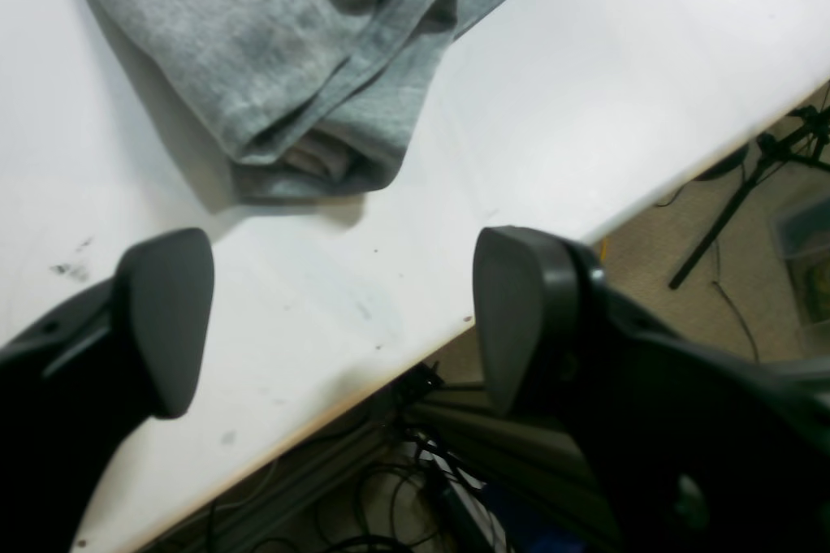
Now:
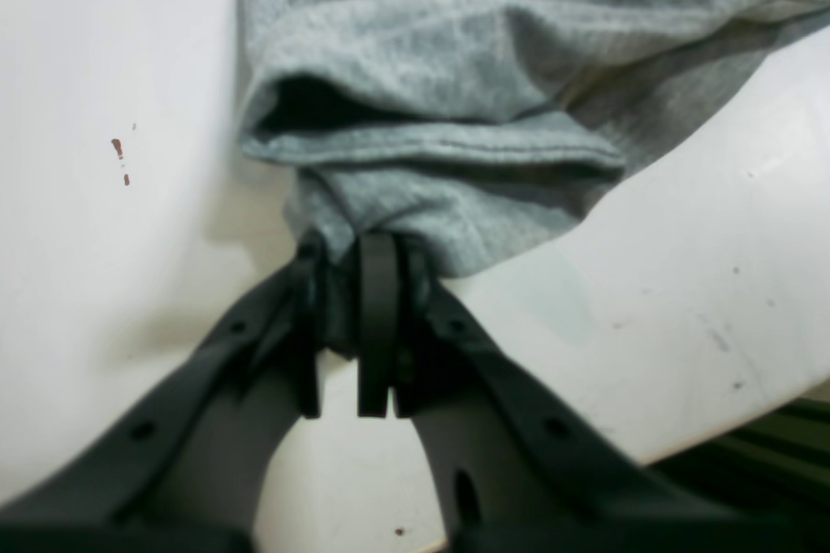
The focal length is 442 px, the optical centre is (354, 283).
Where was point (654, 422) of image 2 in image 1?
[317, 388]
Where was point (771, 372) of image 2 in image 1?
[406, 332]
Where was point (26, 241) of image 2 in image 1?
out of view
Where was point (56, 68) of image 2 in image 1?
out of view
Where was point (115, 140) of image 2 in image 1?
out of view
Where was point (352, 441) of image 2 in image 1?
hidden
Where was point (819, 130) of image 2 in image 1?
[428, 137]
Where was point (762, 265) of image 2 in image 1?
[393, 245]
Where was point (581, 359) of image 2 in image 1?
[254, 340]
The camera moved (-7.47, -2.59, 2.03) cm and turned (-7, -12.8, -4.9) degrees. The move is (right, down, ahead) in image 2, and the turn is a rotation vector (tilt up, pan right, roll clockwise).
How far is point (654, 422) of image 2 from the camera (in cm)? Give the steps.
Same point in image 1: (317, 388)
Lens distortion: small
With the camera's turn undone = (317, 388) rotated by (7, 12.8, 4.9) degrees = (410, 333)
Shift in x = 410 - 654 = -244 px
Pixels from centre = 410 - 354 = 56 px
Depth = (focal length × move right - pixels from centre × move ahead) / shift = (442 × (-7.47) - 56 × 2.03) / (-244) = (-3301.74 - 113.68) / (-244) = -3415.42 / (-244) = 14.0 cm
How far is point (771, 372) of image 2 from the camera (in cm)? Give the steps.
Same point in image 1: (406, 332)
Lens distortion: small
With the camera's turn undone = (406, 332) rotated by (7, 12.8, 4.9) degrees = (508, 288)
Shift in x = 508 - 771 = -263 px
Pixels from centre = 508 - 354 = 154 px
Depth = (focal length × move right - pixels from centre × move ahead) / shift = (442 × (-7.47) - 154 × 2.03) / (-263) = (-3301.74 - 312.62) / (-263) = -3614.36 / (-263) = 13.7 cm
